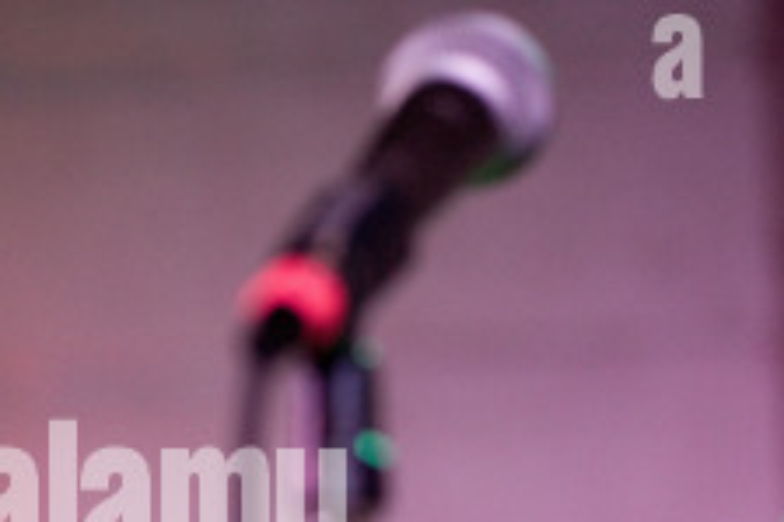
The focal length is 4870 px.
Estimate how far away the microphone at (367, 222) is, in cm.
203.3
